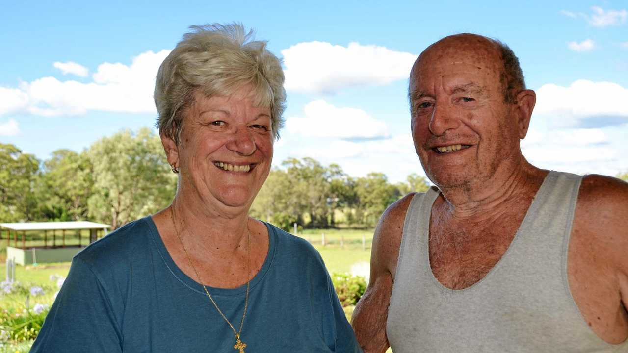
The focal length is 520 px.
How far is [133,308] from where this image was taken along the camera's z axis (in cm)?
157

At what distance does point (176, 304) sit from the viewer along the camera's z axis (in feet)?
5.36

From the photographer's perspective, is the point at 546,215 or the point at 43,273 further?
the point at 43,273

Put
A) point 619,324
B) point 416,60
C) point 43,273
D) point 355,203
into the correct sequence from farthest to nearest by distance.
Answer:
point 355,203 > point 43,273 > point 416,60 > point 619,324

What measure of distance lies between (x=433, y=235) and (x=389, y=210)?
0.24 metres

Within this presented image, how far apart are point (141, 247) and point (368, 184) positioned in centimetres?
2460

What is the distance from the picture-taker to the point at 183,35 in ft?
5.68

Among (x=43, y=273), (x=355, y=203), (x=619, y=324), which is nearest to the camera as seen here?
(x=619, y=324)

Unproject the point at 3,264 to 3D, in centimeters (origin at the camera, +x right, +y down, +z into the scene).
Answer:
(-1577, 449, 2652)

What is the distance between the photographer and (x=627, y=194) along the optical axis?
1.61 m

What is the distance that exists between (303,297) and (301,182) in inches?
1019

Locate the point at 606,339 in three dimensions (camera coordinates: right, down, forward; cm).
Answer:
(89, 50, 159)

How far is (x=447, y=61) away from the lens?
1.80 m

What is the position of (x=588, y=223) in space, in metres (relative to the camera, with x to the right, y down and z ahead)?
(0.85, 0.15, 1.62)

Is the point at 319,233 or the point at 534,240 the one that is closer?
the point at 534,240

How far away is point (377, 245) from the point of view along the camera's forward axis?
2.16m

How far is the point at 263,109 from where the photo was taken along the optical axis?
68.4 inches

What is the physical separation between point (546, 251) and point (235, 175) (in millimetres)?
1025

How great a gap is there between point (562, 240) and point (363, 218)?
79.5 feet

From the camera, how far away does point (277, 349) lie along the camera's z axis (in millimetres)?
1727

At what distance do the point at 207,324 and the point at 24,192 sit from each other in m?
28.7

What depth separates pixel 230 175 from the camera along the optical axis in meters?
1.72

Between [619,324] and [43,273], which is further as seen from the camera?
[43,273]
